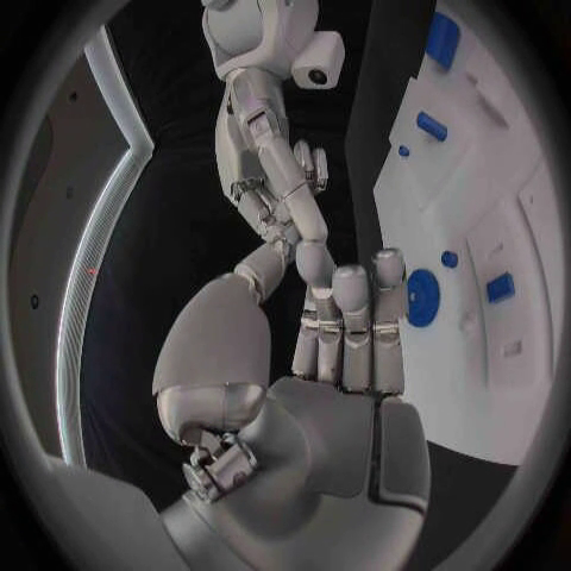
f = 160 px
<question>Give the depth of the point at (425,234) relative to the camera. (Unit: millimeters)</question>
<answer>169 millimeters.</answer>
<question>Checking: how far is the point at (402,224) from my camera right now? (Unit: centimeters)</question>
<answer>22.8 centimeters.</answer>
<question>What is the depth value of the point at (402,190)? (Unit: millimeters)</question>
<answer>218 millimeters.</answer>
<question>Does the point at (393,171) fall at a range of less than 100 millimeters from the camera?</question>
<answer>No.</answer>
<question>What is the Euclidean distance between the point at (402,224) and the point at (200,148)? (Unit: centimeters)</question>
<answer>123.3 centimeters.</answer>
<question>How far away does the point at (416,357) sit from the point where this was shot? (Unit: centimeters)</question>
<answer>17.1 centimeters.</answer>
